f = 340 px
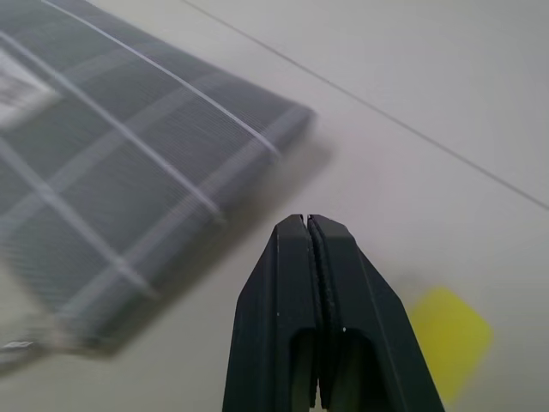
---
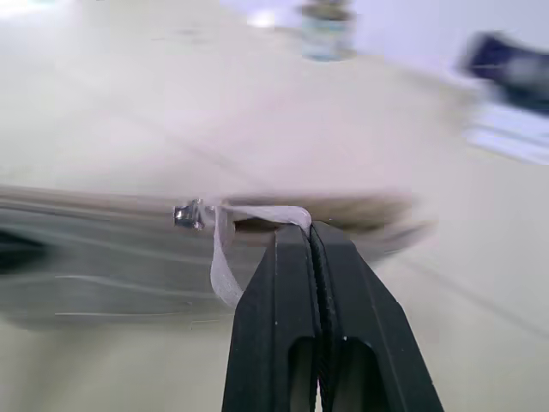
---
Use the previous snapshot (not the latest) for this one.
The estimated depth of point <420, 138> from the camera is 20 centimetres.
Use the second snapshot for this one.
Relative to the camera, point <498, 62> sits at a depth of 39 centimetres.
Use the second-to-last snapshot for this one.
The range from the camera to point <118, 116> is 14 centimetres.
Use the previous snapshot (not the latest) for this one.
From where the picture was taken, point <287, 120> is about 16 centimetres away.
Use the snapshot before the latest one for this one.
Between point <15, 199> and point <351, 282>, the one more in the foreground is point <351, 282>.
